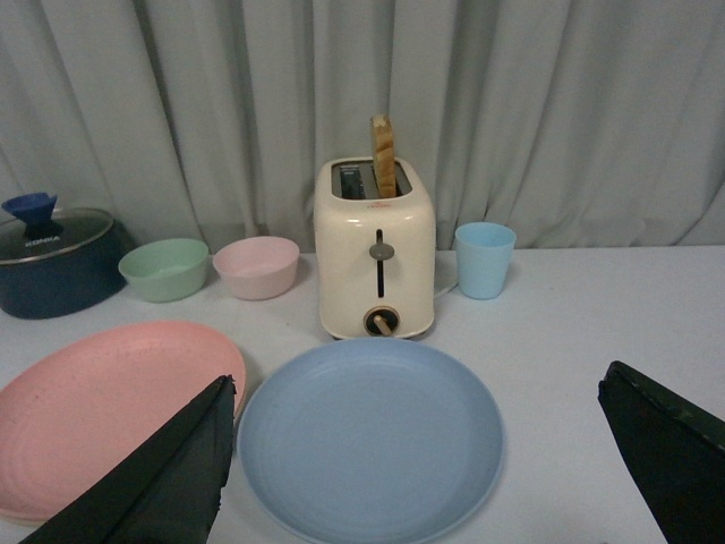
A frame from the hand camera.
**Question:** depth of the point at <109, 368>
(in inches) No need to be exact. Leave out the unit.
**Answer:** 19

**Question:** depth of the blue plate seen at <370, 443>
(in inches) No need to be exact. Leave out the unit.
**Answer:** 16

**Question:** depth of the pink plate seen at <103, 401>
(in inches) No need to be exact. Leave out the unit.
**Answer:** 18

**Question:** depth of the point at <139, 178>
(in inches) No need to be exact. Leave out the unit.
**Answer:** 25

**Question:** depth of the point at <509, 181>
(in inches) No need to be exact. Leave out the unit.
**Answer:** 25

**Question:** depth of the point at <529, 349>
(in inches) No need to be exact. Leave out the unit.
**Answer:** 20

